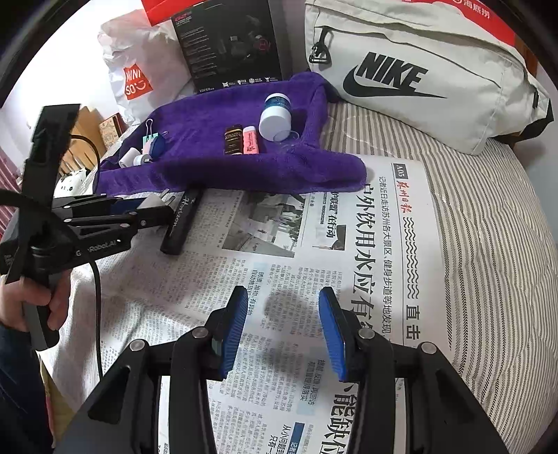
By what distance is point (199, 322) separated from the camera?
5.25 inches

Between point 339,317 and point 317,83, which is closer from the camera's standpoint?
point 339,317

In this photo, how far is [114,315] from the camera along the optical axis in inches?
5.64

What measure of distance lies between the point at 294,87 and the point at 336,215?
9.22 inches

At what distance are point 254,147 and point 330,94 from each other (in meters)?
0.161

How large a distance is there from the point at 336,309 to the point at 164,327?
126 mm

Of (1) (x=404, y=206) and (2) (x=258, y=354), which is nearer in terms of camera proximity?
(2) (x=258, y=354)

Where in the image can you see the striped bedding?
(488, 227)

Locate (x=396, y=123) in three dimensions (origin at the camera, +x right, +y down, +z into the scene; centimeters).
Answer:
(15.7, -16.0, 23.9)

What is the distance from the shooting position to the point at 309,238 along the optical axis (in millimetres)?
162

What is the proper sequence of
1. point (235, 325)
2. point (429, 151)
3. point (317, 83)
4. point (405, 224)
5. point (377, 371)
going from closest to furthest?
1. point (377, 371)
2. point (235, 325)
3. point (405, 224)
4. point (429, 151)
5. point (317, 83)

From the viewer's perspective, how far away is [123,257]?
18.1cm

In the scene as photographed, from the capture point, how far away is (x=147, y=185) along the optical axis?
22.1 cm

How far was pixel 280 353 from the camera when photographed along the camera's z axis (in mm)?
118

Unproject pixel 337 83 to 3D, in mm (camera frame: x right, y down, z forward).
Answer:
(79, -225, 247)

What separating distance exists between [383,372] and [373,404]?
0.046ft

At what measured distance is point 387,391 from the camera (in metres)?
0.047

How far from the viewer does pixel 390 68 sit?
18.0cm
